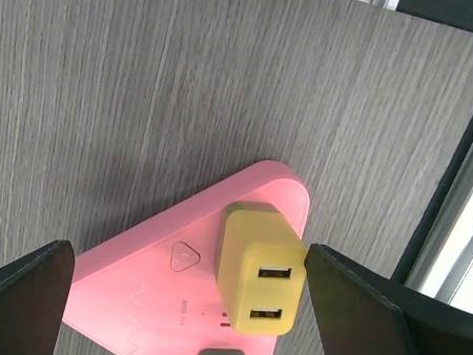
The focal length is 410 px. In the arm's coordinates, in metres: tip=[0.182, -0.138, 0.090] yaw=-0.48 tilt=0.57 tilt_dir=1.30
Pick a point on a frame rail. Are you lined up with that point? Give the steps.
Frame rail: at (472, 195)
Spot straight below the gripper: (201, 215)
Gap right in the picture ≈ 0.135 m
Gap up in the picture ≈ 0.004 m
Picture right, in the arm's axes = (cos(yaw), sin(yaw)) = (cos(-0.48), sin(-0.48)) = (0.887, -0.462)
Picture up, in the arm's axes = (-sin(yaw), cos(yaw)) = (0.462, 0.887)
Move = gap right * picture right + gap up * picture up = 0.135 * (0.887, -0.462) + 0.004 * (0.462, 0.887) = (0.122, -0.059) m
Goal = tip + move = (0.182, -0.138) + (0.122, -0.059) = (0.304, -0.197) m
Length of the move = sqrt(0.122^2 + (-0.059)^2) = 0.136 m
Lined up (within 0.02 m)? 0.136 >= 0.02, so no
